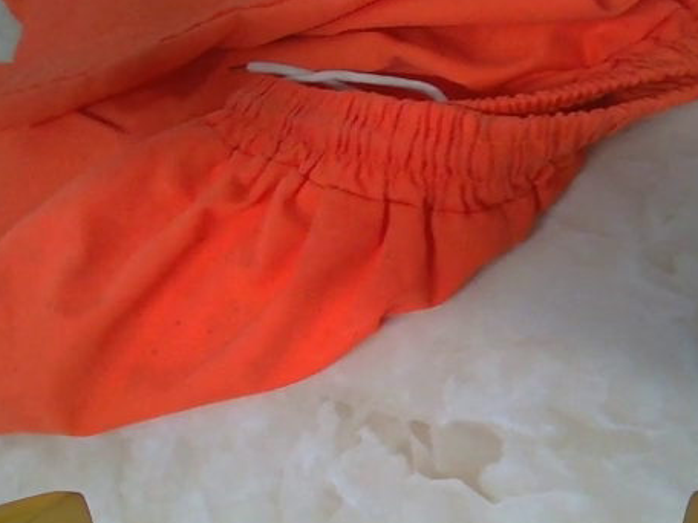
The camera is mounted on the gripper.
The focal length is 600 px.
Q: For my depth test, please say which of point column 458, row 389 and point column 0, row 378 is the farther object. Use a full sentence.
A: Comparing point column 0, row 378 and point column 458, row 389, the more distant object is point column 0, row 378.
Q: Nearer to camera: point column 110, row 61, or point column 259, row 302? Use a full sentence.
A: Out of point column 110, row 61 and point column 259, row 302, closest to the camera is point column 259, row 302.
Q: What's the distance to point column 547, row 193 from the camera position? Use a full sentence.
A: The camera's distance to point column 547, row 193 comes out to 24.1 cm.
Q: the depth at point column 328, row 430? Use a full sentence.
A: The distance between the lens and point column 328, row 430 is 26.0 cm.
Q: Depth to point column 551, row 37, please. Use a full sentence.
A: Along the camera's viewing axis, point column 551, row 37 is 24.3 cm out.
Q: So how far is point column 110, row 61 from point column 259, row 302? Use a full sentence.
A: The 3D distance between point column 110, row 61 and point column 259, row 302 comes to 17.6 cm.
